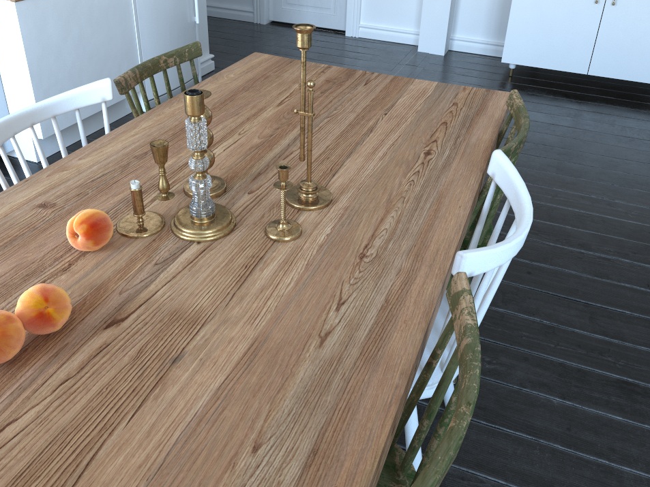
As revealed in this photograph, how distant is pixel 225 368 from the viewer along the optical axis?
978 millimetres

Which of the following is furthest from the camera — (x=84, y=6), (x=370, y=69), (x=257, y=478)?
(x=370, y=69)

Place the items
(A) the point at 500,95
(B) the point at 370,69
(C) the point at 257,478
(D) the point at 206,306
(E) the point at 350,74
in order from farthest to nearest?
1. (B) the point at 370,69
2. (E) the point at 350,74
3. (A) the point at 500,95
4. (D) the point at 206,306
5. (C) the point at 257,478

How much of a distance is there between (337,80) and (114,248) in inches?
46.0

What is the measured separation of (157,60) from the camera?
1954mm

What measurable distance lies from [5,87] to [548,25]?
11.2 ft

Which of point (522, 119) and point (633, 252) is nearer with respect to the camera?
point (522, 119)

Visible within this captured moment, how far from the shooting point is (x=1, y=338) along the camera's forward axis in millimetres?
928

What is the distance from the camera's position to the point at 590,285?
2.34 meters

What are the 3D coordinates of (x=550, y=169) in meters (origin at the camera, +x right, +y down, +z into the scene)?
(1.19, -0.39, 3.15)

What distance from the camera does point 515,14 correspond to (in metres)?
4.08

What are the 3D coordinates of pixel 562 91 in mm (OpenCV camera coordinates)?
(1690, -1078, 4159)

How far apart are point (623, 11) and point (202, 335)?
3928 millimetres

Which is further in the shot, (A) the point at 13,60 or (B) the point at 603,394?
(A) the point at 13,60

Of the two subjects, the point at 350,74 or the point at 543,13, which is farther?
the point at 543,13

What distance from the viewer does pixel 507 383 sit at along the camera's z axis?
75.8 inches

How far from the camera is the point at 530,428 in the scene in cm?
179

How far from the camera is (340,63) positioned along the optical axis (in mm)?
4520

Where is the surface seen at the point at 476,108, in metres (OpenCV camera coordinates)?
(0.50, -0.44, 1.92)

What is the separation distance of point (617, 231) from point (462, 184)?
4.96 ft

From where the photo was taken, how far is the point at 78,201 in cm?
138

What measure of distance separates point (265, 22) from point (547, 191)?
347cm

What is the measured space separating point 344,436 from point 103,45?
2877 mm
